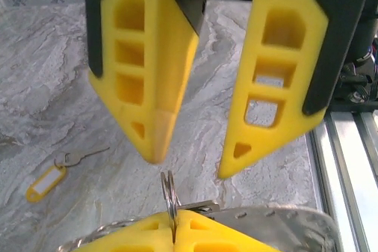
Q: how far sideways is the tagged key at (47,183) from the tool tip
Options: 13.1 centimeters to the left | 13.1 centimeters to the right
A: 13.1 centimeters to the left
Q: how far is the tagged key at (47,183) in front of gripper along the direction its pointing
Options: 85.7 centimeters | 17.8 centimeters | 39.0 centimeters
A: 17.8 centimeters
